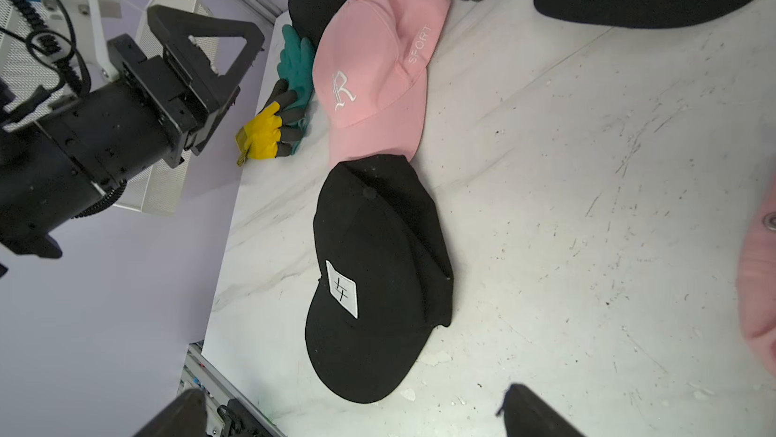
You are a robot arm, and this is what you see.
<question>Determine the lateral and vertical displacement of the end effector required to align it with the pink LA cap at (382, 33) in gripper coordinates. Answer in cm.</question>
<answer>right by 3.5 centimeters, up by 11.0 centimeters</answer>
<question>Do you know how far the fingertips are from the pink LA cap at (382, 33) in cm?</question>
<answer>39.3 centimeters</answer>
